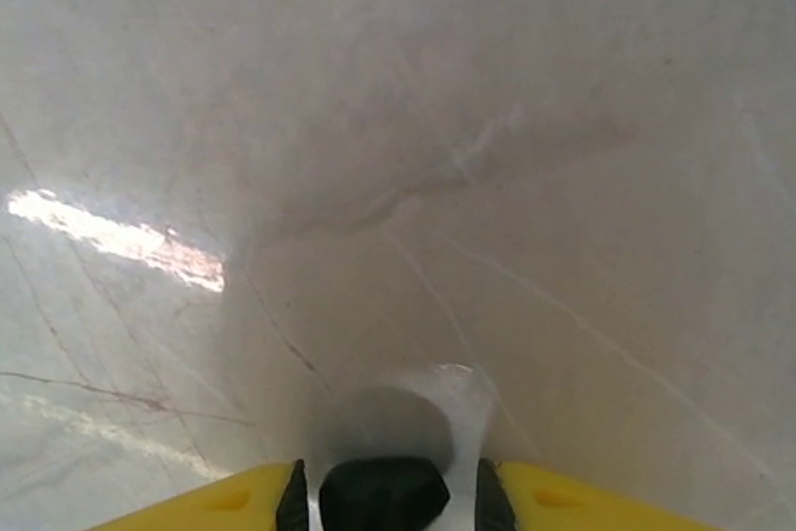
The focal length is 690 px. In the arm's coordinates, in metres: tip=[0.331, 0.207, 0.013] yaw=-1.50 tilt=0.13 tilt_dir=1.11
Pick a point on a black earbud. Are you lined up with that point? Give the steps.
Black earbud: at (374, 509)
Going straight down, the gripper lands at: (390, 498)
Gap right in the image ≈ -0.002 m
Gap up in the image ≈ 0.002 m
Image right, in the arm's axes = (cos(yaw), sin(yaw)) = (cos(-1.50), sin(-1.50)) = (0.071, -0.997)
Image up, in the arm's axes = (-sin(yaw), cos(yaw)) = (0.997, 0.071)
Move = gap right × image right + gap up × image up = -0.002 × (0.071, -0.997) + 0.002 × (0.997, 0.071) = (0.002, 0.002) m
Goal = tip + move = (0.331, 0.207) + (0.002, 0.002) = (0.333, 0.209) m
Length of the move = √(0.002² + 0.002²) = 0.003 m
Lined up (within 0.02 m)? 0.003 < 0.02, so yes
